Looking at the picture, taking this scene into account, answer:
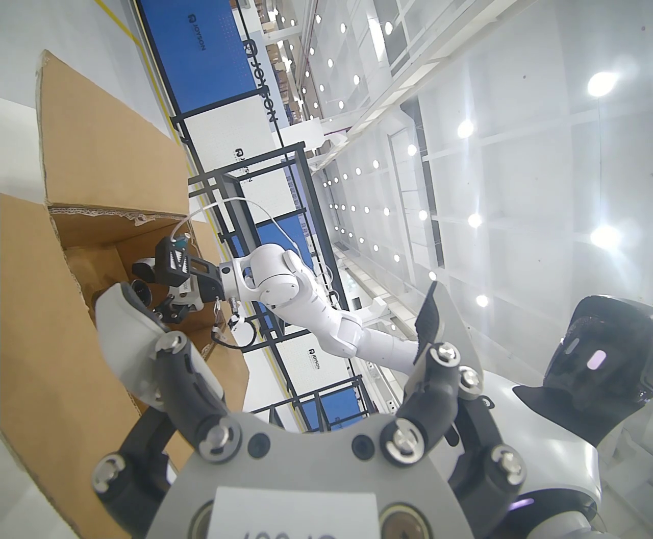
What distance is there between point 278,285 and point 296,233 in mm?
2858

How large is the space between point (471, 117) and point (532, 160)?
128.2cm

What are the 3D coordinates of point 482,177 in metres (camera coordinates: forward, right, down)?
(4.286, 3.080, -1.756)

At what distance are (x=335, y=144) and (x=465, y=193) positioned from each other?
10.790 feet

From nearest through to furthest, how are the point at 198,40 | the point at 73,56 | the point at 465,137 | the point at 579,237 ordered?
the point at 73,56 → the point at 198,40 → the point at 579,237 → the point at 465,137

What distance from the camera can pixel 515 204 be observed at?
4103mm

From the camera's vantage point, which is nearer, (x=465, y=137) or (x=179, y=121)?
(x=179, y=121)

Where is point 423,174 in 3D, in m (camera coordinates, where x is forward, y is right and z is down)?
(5.247, 2.419, -2.181)

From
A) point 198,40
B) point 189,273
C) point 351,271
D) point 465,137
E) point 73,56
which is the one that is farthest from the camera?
point 351,271

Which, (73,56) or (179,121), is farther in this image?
(179,121)

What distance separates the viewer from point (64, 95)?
0.18 m

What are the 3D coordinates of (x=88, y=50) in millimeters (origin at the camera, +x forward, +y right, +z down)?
(1445, -1514, -1517)

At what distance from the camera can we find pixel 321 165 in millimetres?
6469

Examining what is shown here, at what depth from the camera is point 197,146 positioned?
2.79 metres

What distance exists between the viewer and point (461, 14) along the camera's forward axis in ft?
9.97

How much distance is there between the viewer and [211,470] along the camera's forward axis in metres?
0.06

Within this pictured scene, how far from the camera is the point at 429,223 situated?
17.886 ft

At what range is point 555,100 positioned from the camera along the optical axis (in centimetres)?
321.7

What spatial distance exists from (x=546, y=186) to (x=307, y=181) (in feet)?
15.59

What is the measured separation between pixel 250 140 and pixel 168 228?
282.8cm

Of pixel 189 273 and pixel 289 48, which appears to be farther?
pixel 289 48

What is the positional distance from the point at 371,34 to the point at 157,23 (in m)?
3.82

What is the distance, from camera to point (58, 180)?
0.18 metres
